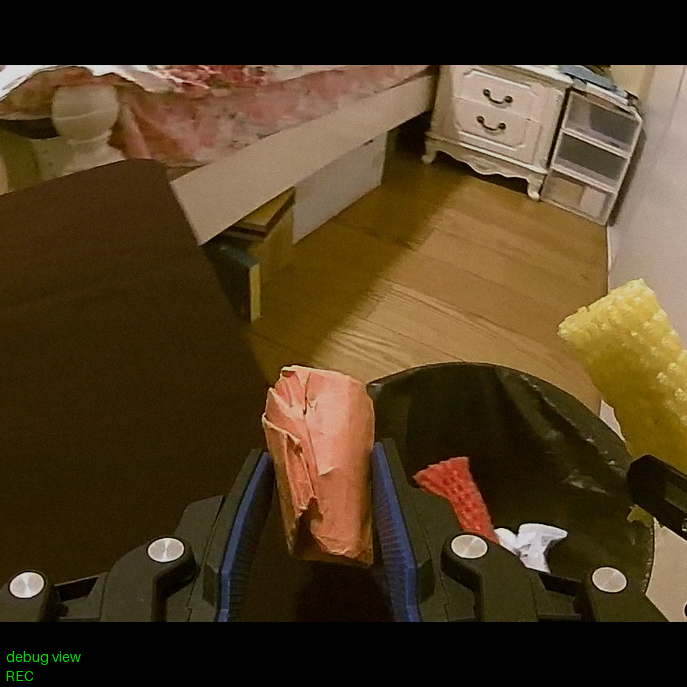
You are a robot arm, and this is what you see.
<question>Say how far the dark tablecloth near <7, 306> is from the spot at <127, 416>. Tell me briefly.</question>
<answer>Just about 119 millimeters.</answer>
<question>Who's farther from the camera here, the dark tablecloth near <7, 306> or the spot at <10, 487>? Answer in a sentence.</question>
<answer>I'd go with the dark tablecloth near <7, 306>.</answer>
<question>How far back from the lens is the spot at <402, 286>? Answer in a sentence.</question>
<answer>The depth is 1227 millimeters.</answer>
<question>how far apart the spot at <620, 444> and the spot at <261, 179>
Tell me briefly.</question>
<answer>Straight line: 867 millimeters.</answer>
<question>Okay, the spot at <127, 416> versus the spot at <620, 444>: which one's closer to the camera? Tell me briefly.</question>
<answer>the spot at <127, 416></answer>
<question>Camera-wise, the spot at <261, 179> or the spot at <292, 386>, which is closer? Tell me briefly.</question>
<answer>The spot at <292, 386>, by the look of it.</answer>
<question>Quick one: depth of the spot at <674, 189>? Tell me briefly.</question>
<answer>Depth: 869 millimeters.</answer>
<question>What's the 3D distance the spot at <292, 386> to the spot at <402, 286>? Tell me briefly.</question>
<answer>Close to 1128 millimeters.</answer>
